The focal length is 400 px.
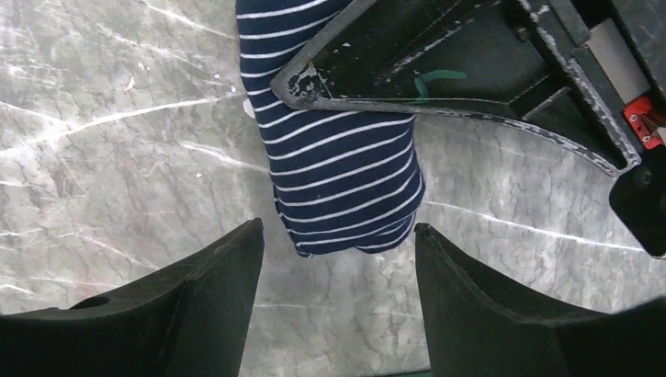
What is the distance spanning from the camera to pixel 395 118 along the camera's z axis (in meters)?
0.147

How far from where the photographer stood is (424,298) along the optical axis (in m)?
0.124

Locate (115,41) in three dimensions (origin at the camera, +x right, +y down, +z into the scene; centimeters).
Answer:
(-8.2, -5.5, 15.2)

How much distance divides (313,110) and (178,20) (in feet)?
0.210

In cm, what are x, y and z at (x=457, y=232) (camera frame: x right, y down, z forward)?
(7.2, 2.5, 22.7)

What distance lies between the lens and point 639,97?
0.378 ft

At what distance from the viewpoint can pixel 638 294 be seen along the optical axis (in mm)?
291

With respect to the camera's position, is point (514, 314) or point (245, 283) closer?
point (514, 314)

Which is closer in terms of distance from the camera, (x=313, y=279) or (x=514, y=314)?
(x=514, y=314)

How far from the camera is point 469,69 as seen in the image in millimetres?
129

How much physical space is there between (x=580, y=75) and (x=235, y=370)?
13.2 centimetres

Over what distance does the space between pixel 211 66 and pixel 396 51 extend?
7.8 cm

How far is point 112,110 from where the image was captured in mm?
162

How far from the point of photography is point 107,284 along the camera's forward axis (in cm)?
19.3

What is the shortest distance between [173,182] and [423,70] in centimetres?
11.7

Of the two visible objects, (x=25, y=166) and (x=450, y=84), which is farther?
(x=25, y=166)

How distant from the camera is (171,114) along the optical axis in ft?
0.548

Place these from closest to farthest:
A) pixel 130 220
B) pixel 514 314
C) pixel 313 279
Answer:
pixel 514 314
pixel 130 220
pixel 313 279

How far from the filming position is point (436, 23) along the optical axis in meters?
0.120

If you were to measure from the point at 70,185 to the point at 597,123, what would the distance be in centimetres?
20.0

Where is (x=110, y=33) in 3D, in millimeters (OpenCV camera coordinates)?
(-83, -58, 150)

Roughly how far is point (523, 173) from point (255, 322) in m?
0.170

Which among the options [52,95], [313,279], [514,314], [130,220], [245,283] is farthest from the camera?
[313,279]
